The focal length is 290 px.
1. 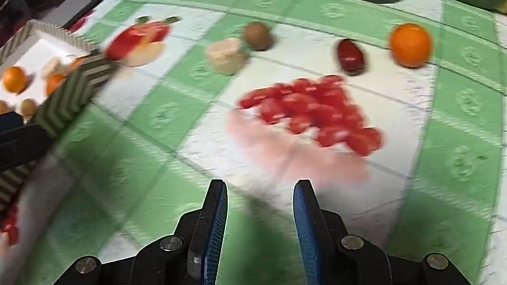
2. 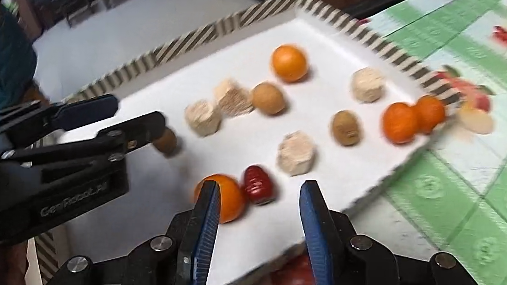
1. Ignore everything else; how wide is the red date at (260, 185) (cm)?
2.0 cm.
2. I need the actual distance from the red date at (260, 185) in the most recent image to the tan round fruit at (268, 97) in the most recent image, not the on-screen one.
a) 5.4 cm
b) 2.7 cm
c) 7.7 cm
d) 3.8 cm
c
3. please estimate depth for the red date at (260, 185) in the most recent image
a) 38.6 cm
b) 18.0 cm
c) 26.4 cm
b
